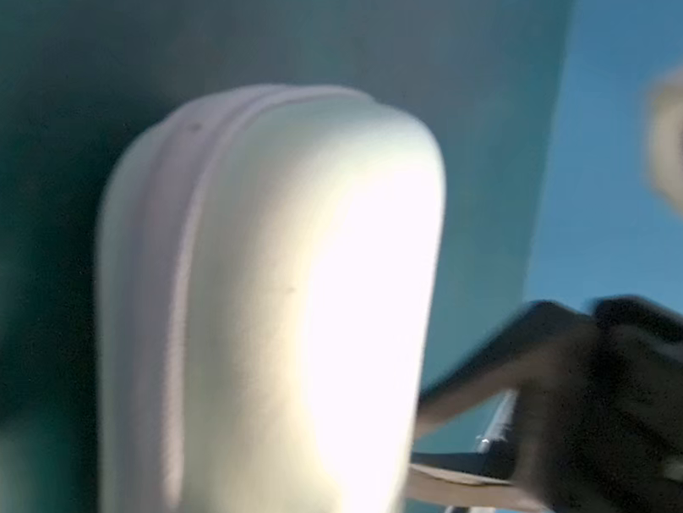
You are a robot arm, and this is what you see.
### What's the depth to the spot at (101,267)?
The camera is 8.2 centimeters from the spot at (101,267).

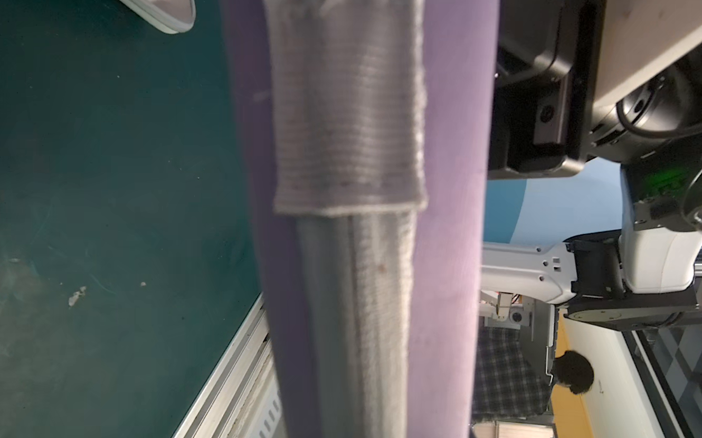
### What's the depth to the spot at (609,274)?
The camera is 40.2 centimeters from the spot at (609,274).

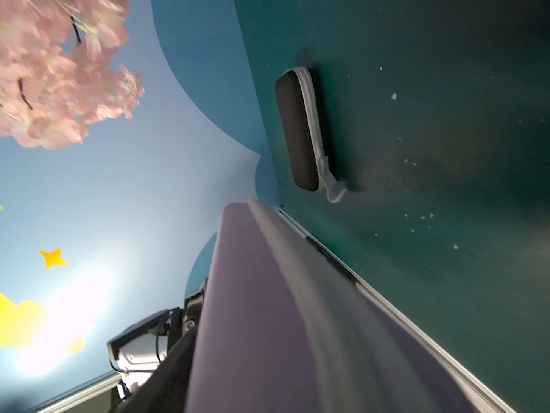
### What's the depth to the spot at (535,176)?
The camera is 15.3 centimeters from the spot at (535,176).

